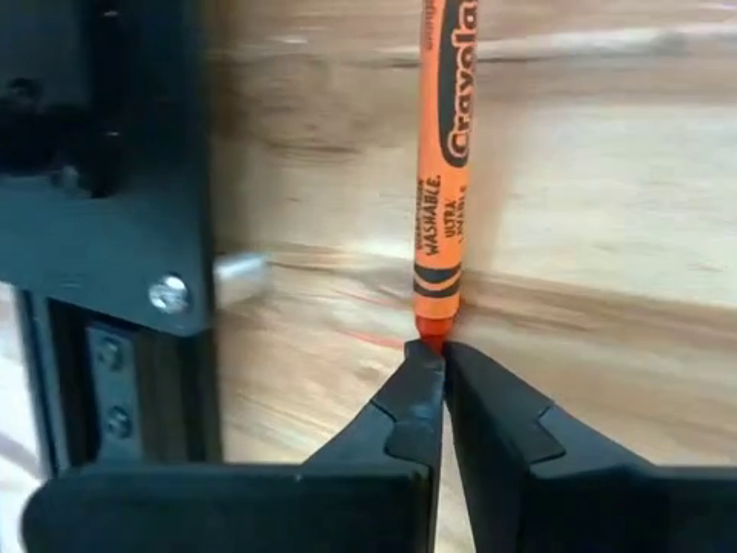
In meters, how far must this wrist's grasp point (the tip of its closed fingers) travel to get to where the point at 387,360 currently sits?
0.016

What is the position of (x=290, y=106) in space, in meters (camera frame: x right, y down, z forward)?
(-0.017, -0.039, 0.115)

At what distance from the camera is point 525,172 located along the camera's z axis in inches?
3.51

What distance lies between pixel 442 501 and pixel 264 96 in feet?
0.341

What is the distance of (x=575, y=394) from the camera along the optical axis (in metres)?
0.092

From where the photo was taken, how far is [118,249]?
122mm

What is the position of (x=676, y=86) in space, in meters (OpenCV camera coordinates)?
(0.048, -0.030, 0.073)

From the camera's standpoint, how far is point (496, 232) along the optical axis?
0.310 ft

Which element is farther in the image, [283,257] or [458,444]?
[283,257]

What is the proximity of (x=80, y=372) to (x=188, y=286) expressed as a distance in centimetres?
8.0

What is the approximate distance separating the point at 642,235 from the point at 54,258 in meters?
0.141

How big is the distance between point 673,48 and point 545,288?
0.144 ft

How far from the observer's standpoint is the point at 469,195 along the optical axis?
3.78 inches

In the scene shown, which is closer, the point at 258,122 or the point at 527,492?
the point at 527,492

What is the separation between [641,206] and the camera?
0.080 metres

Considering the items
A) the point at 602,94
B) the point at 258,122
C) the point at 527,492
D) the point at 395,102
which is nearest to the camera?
the point at 527,492

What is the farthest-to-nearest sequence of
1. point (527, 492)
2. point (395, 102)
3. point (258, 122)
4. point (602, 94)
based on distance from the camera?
1. point (258, 122)
2. point (395, 102)
3. point (602, 94)
4. point (527, 492)

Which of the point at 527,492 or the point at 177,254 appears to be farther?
the point at 177,254

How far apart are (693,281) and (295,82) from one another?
0.090 m

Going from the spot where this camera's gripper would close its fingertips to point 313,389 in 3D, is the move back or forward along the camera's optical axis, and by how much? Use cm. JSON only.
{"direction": "forward", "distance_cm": 2.2}

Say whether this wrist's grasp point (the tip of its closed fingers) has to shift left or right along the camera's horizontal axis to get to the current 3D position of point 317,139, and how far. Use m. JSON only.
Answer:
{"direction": "left", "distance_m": 0.030}

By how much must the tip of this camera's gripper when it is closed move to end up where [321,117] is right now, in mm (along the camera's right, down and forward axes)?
(-29, -55, 3)

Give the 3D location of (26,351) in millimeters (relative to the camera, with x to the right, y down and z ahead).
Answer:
(-116, 26, 178)

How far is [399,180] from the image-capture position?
0.340 ft

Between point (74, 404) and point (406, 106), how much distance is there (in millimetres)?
144

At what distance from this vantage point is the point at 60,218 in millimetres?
129

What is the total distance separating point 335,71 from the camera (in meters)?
0.107
